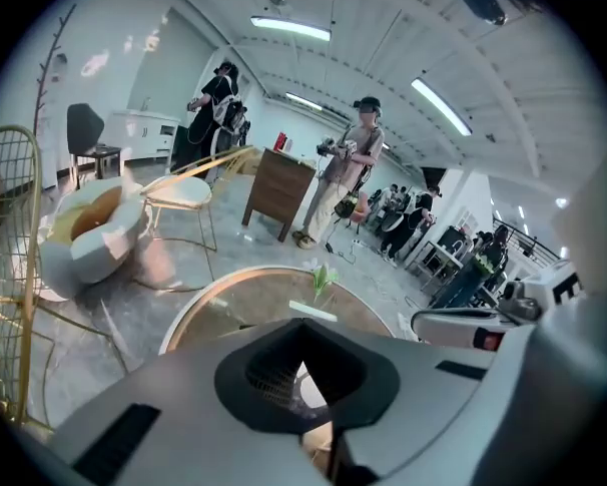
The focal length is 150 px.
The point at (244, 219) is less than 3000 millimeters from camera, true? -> Yes.
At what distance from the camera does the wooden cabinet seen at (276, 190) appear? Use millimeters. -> About 1257 millimeters from the camera.
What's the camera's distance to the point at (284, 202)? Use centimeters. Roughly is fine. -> The depth is 130 centimeters.
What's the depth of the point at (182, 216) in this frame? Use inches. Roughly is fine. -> About 44 inches from the camera.
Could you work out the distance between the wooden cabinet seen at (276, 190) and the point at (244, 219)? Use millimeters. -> They're about 433 millimeters apart.
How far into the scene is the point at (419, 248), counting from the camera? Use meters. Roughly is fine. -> The depth is 2.86 meters.
